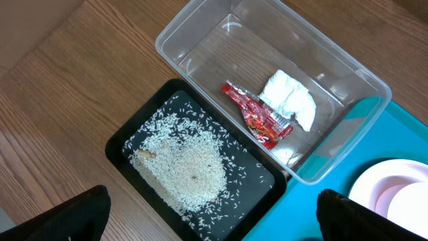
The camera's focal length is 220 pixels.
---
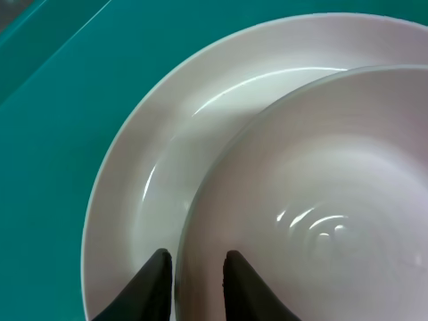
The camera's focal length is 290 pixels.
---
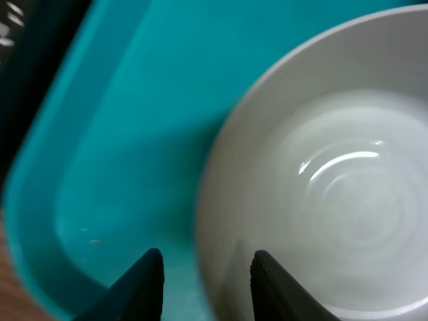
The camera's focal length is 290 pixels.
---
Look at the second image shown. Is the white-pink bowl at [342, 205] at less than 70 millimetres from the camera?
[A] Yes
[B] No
[B] No
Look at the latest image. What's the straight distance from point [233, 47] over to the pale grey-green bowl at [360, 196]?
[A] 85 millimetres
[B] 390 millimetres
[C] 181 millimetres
[A] 85 millimetres
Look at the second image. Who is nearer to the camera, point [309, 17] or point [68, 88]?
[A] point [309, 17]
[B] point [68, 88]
[A] point [309, 17]
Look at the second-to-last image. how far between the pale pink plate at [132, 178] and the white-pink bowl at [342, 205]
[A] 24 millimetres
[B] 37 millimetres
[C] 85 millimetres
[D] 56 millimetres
[C] 85 millimetres
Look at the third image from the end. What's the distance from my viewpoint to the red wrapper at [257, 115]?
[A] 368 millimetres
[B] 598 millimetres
[A] 368 millimetres
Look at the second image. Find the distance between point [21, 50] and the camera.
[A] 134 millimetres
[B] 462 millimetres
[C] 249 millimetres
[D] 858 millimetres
[A] 134 millimetres
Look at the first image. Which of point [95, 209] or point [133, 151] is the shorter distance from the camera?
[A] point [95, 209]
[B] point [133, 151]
[A] point [95, 209]
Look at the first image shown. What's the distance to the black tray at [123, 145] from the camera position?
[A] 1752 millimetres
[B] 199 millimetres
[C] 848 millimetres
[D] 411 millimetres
[D] 411 millimetres
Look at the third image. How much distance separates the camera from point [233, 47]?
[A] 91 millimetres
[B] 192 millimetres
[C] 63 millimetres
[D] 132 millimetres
[D] 132 millimetres
